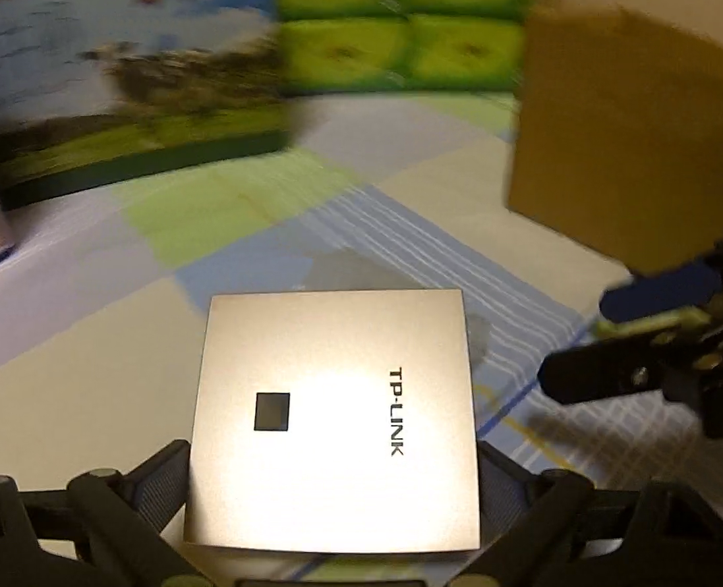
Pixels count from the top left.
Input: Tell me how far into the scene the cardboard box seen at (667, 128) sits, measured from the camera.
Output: About 0.202 m
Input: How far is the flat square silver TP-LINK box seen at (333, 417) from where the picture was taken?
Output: About 0.137 m
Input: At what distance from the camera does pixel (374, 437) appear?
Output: About 0.133 m
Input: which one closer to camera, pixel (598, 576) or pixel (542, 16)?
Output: Pixel (598, 576)
